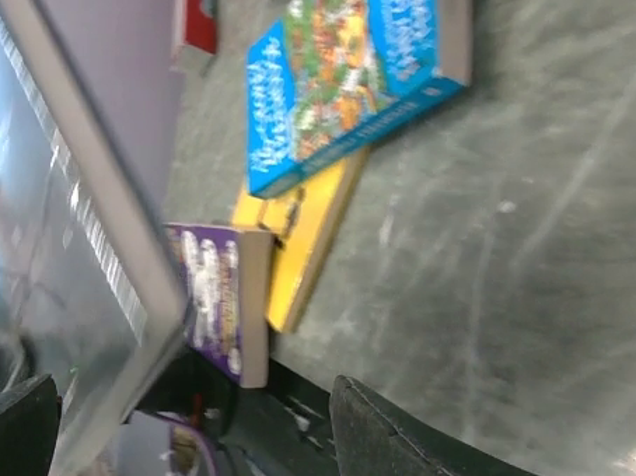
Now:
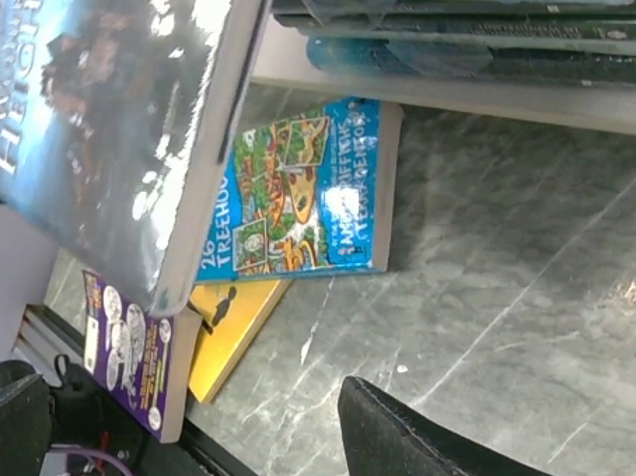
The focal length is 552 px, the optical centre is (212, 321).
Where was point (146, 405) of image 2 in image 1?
[226, 349]
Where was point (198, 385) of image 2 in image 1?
[276, 314]
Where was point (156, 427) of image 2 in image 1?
[237, 371]
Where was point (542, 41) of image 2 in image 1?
out of view
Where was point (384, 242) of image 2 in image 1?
[459, 46]
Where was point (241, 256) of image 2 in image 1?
[297, 140]
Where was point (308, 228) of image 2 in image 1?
[363, 70]
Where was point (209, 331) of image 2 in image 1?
[282, 247]
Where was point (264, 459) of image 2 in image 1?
hidden
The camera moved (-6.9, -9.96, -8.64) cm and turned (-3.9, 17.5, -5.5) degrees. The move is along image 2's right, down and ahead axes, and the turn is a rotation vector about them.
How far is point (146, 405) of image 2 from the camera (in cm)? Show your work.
Match in image 1: (226, 349)
Lens distortion: small
Without the rotation = (226, 349) rotated by (3.9, -17.5, 5.5) degrees = (52, 304)
Parallax in y = 304 - 405 = -101 px
Pixels from centre = 304 - 321 = -17 px
Depth = (focal length × move down - pixels from centre × move ahead) / parallax = (552 × (-9.96) - (-17) × (-8.64)) / (-101) = (-5497.92 - 146.88) / (-101) = -5644.8 / (-101) = 55.9 cm
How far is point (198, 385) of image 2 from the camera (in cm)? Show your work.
Match in image 1: (276, 314)
Lens distortion: small
Without the rotation = (276, 314) rotated by (3.9, -17.5, 5.5) degrees = (108, 274)
Parallax in y = 274 - 385 = -111 px
Pixels from centre = 274 - 321 = -47 px
Depth = (focal length × move down - pixels from centre × move ahead) / parallax = (552 × (-9.96) - (-47) × (-8.64)) / (-111) = (-5497.92 - 406.08) / (-111) = -5904 / (-111) = 53.2 cm
